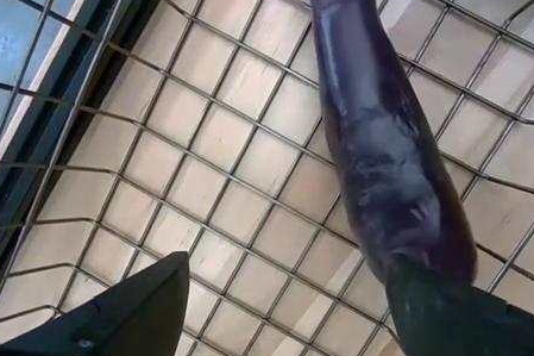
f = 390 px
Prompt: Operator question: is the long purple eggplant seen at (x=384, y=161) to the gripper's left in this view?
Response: No

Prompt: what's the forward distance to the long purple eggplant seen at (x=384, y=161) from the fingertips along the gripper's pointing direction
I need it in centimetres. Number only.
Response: 3.9

